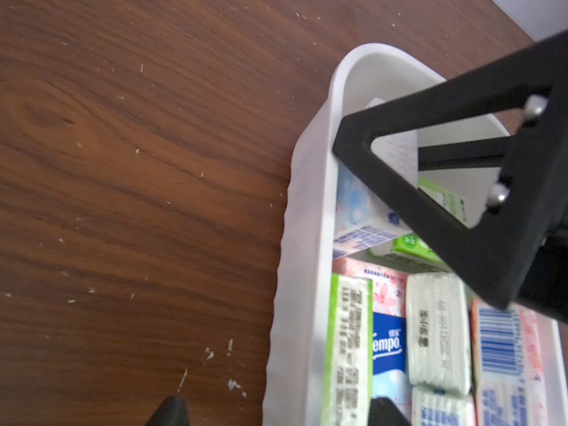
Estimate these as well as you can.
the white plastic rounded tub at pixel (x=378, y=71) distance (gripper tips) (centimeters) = 15.4
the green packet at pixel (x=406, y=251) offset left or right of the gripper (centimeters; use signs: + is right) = +7.2
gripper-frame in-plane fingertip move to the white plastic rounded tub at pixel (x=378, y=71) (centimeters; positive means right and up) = (+5.0, +8.3)
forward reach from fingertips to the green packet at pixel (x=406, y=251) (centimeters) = 9.6
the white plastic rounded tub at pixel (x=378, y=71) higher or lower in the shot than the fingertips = higher
